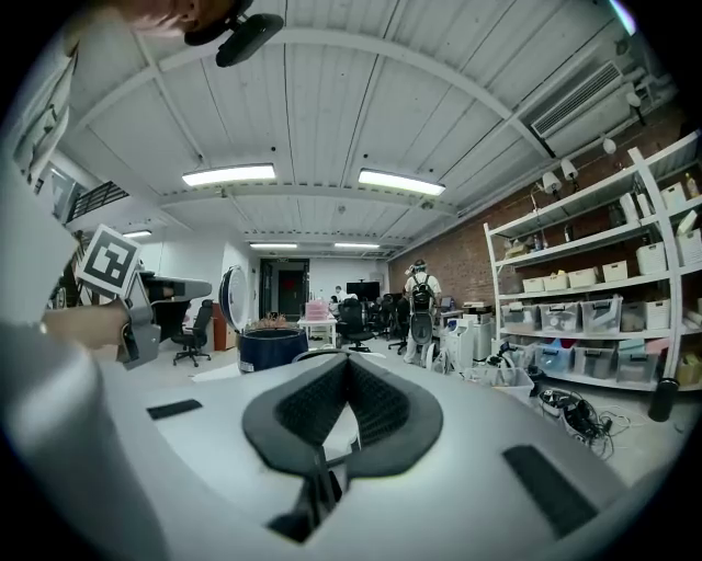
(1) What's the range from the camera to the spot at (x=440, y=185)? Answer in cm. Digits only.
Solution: 191.5
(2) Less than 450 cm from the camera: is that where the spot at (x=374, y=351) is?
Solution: Yes
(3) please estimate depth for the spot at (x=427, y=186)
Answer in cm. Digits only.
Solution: 194.3
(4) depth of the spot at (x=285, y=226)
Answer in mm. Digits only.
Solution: 3842
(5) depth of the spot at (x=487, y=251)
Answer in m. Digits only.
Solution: 2.422
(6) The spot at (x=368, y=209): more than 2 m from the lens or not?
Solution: Yes
